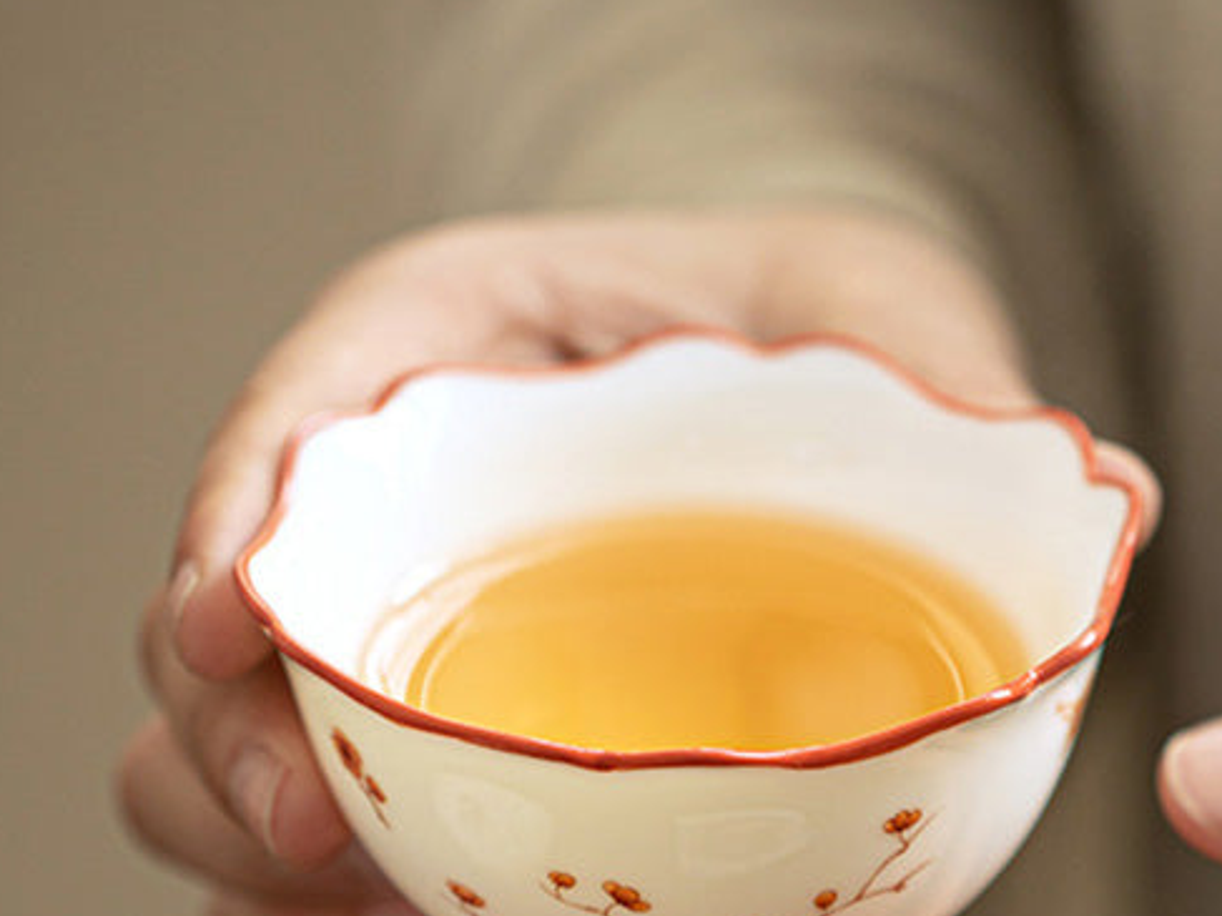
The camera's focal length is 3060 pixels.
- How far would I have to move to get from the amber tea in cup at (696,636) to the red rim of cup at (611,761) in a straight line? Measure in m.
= 0.050
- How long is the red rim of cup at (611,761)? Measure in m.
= 0.076
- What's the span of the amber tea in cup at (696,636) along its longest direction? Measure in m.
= 0.061
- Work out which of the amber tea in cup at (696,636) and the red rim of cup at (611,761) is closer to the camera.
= red rim of cup
